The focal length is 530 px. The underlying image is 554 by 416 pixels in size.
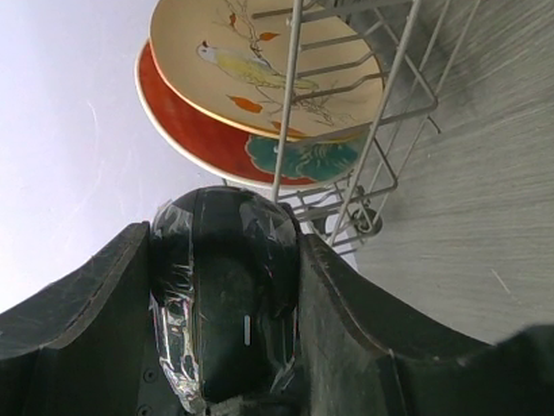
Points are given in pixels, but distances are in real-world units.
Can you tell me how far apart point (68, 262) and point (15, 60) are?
301 millimetres

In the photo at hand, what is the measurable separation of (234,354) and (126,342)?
35 mm

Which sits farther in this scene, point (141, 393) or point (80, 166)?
point (80, 166)

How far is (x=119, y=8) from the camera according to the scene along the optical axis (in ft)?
2.495

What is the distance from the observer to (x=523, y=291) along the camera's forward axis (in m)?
0.423

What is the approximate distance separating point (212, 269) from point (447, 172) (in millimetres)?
380

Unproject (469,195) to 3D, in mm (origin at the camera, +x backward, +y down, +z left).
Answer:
(-453, -11, -159)

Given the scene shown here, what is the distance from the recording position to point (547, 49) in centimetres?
32.9

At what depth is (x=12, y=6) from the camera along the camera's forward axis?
2.372ft

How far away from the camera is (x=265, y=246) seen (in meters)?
0.138

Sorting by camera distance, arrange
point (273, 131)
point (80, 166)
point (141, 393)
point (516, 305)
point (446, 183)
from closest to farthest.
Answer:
point (141, 393)
point (273, 131)
point (516, 305)
point (446, 183)
point (80, 166)

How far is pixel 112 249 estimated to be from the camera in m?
0.124

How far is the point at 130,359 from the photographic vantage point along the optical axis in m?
0.115

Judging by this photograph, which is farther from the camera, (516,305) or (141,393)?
(516,305)

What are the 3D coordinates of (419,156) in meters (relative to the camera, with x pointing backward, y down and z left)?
(-0.507, -0.049, -0.133)

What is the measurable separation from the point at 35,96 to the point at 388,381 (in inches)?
30.45

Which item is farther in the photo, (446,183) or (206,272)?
(446,183)

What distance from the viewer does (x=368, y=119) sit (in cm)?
41.0

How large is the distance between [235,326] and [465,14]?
33.6 centimetres

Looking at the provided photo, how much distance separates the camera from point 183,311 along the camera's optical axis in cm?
13.4

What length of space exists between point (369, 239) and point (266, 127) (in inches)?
13.92

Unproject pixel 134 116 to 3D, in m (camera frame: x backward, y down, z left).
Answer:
(-0.760, -0.134, 0.210)

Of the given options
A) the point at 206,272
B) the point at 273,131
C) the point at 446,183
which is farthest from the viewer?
the point at 446,183
